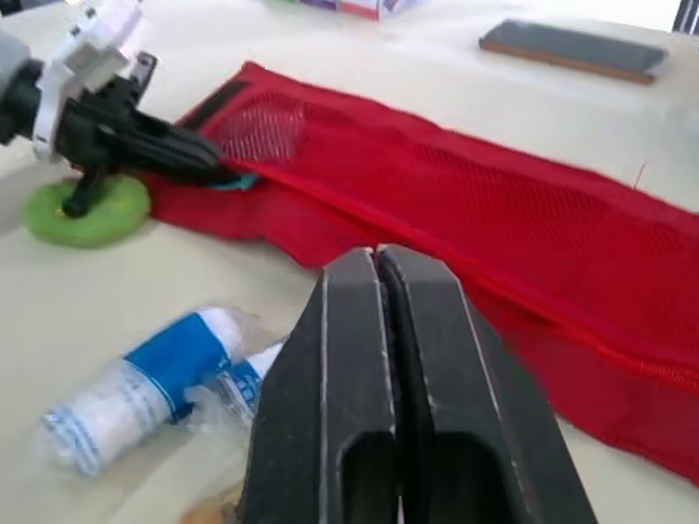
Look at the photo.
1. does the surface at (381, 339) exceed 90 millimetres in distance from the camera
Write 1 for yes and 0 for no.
0
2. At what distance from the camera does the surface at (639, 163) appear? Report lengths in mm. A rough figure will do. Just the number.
375
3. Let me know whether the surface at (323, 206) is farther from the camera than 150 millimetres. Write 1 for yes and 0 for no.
1
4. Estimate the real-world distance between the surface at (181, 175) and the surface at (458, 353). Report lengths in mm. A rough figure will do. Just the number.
304
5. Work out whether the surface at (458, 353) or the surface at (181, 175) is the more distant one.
surface at (181, 175)
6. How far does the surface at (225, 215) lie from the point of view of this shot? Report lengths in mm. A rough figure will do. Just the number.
328
